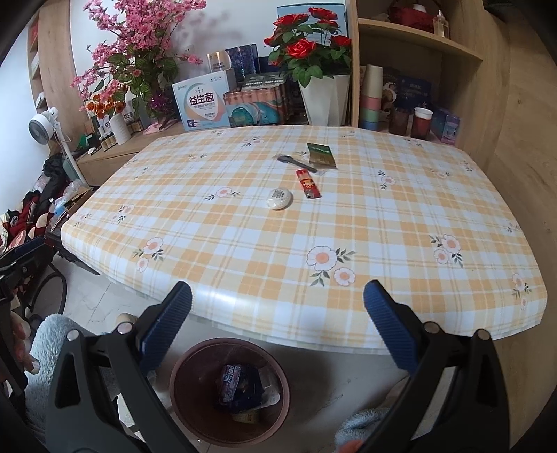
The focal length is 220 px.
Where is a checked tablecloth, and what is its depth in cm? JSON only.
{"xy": [366, 223], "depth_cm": 30.6}
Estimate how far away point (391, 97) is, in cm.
63.0
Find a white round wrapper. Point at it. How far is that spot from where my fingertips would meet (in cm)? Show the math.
Where the fingertips would meet: at (280, 283), depth ≈ 12.9 cm
White round wrapper: at (279, 199), depth ≈ 34.3 cm
Forward = object depth - fingertip depth = 34.3 - 12.9 = 21.4 cm
Right of the fingertips ≈ 0.1 cm
Down from the fingertips ≈ -7.6 cm
Distance = sqrt(forward^2 + right^2 + down^2) = sqrt(21.4^2 + 0.1^2 + (-7.6)^2) = 22.7 cm
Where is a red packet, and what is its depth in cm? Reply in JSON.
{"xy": [308, 184], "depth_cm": 37.3}
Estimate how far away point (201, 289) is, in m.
0.254
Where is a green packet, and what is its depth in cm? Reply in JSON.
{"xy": [321, 154], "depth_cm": 44.1}
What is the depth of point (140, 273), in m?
0.281
